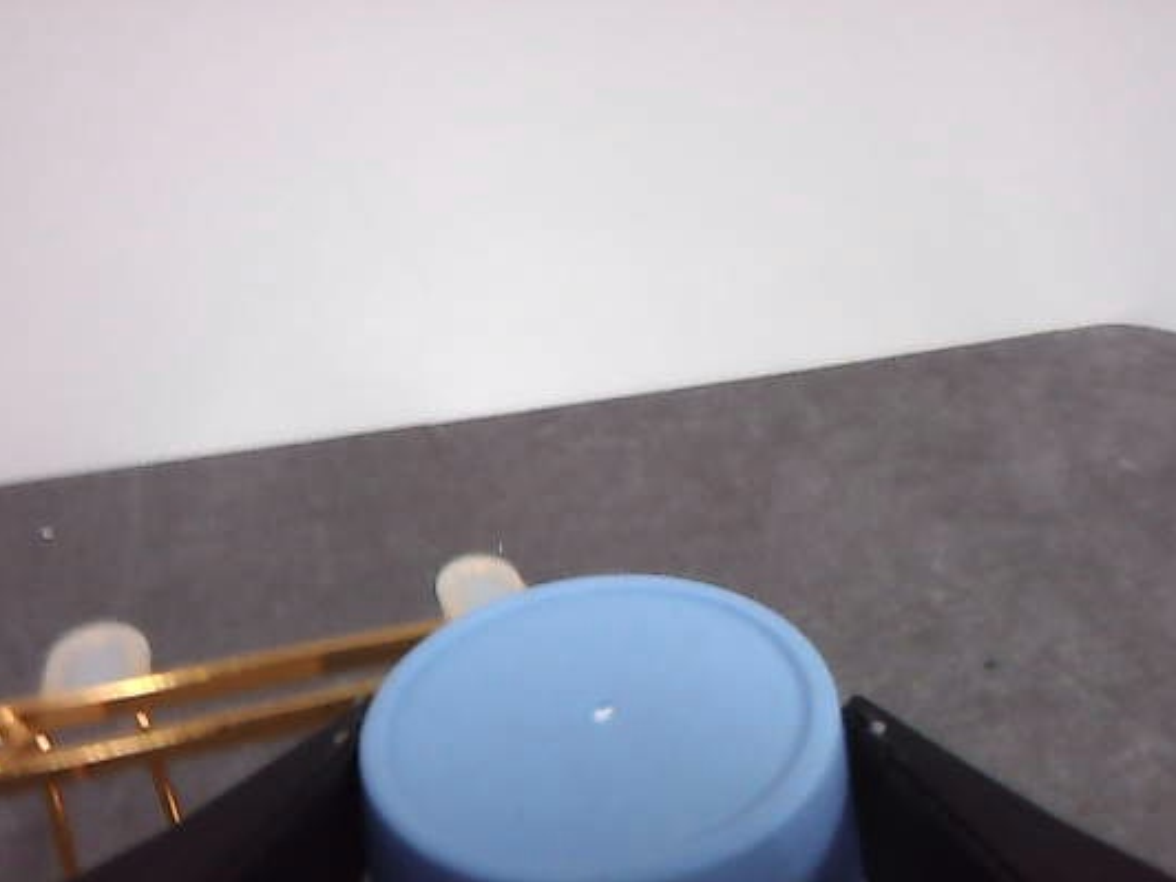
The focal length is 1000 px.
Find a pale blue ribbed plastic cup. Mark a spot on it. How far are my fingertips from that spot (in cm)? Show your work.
Where the fingertips would meet: at (610, 734), depth ≈ 13.3 cm
Pale blue ribbed plastic cup: at (617, 856), depth ≈ 9.5 cm
Forward = object depth - fingertip depth = 9.5 - 13.3 = -3.8 cm
Right of the fingertips ≈ 0.1 cm
Down from the fingertips ≈ 0.4 cm
Distance = √(forward² + right² + down²) = √((-3.8)² + 0.1² + 0.4²) = 3.8 cm
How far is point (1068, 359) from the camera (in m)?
0.69
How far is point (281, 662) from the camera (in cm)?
17.0
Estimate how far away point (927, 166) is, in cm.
61.8
